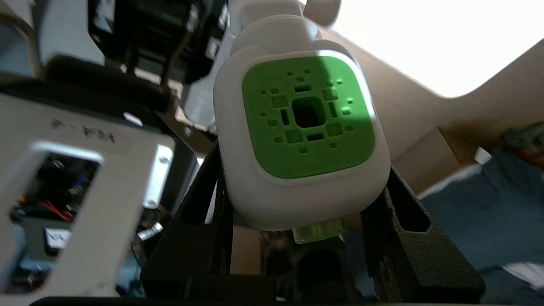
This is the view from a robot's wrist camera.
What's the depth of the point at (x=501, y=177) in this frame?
approx. 107.0cm
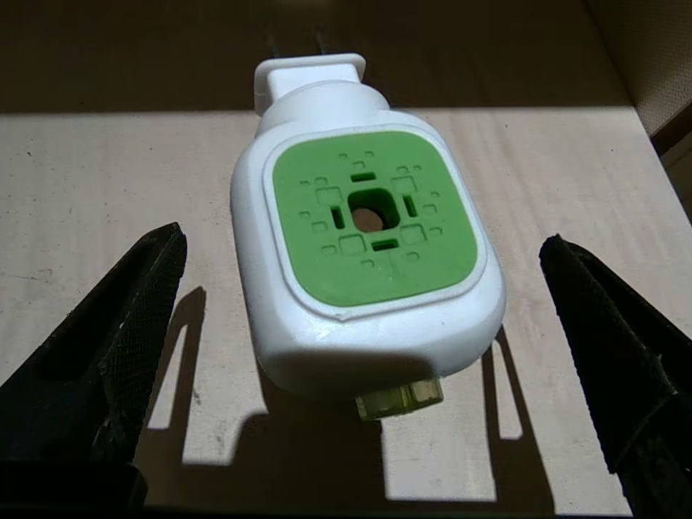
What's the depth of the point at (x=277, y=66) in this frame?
approx. 11.4cm
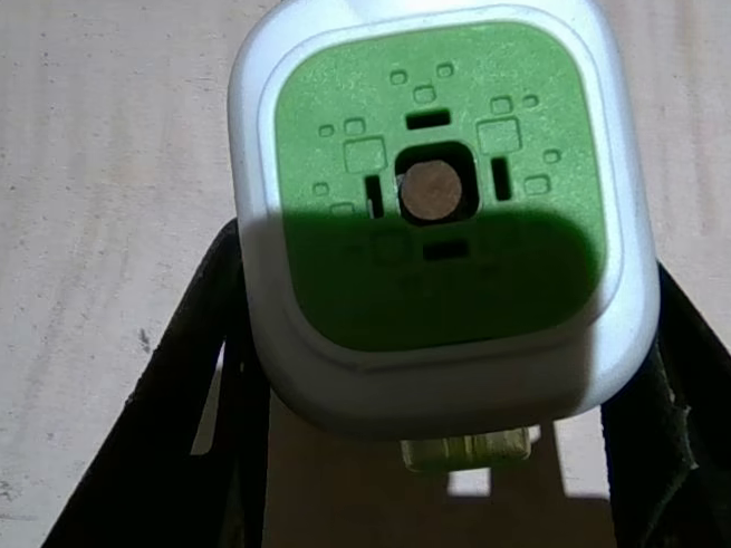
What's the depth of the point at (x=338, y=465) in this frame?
approx. 16.8cm
